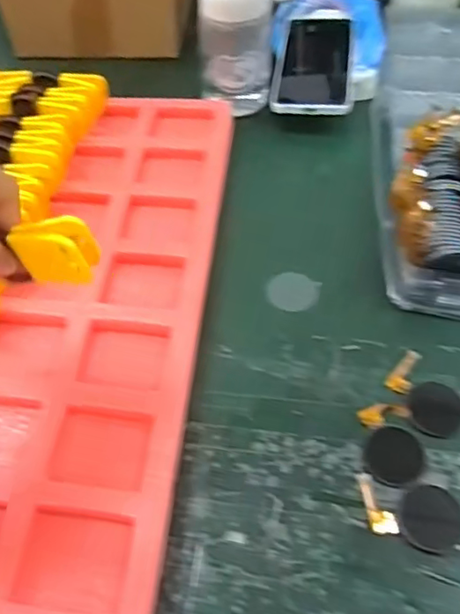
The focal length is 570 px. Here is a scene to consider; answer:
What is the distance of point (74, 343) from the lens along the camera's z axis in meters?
0.414

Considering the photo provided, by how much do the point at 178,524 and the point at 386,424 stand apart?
0.155m

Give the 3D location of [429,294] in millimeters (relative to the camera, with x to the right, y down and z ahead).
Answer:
(151, -9, 444)

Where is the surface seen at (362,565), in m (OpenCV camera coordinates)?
(0.077, 0.153, 0.342)

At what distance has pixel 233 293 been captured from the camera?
0.468 meters

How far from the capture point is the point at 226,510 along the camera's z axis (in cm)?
36.2

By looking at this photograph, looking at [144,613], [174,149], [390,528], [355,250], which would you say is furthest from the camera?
[174,149]

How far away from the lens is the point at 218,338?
438 millimetres

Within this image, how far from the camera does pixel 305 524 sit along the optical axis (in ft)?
1.171

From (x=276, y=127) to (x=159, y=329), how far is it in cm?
30.9

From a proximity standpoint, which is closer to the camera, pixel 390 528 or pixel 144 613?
pixel 144 613

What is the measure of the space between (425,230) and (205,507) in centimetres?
25.3

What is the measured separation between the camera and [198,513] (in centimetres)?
36.1

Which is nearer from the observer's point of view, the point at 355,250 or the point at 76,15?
the point at 355,250

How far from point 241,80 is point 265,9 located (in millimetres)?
68

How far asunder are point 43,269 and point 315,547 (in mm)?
231

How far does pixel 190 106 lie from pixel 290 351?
1.002 ft

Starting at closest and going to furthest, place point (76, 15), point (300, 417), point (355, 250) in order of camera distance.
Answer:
point (300, 417) < point (355, 250) < point (76, 15)

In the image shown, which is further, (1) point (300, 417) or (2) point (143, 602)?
(1) point (300, 417)

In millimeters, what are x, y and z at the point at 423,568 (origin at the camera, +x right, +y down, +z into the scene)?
(113, 154, 343)

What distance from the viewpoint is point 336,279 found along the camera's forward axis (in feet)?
1.567

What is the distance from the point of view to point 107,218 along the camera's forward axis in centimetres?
49.1

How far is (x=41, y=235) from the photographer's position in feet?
1.000
